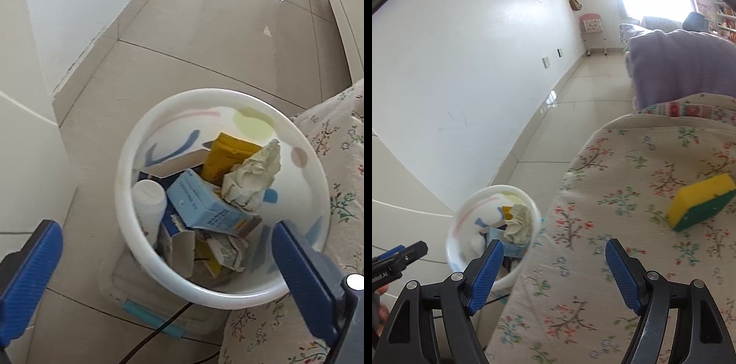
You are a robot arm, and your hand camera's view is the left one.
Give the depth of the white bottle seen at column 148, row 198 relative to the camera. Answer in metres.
0.261 m
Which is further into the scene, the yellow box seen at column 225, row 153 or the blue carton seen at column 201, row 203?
the yellow box
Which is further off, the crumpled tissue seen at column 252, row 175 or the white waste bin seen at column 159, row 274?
the crumpled tissue
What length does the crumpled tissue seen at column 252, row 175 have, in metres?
0.069 m
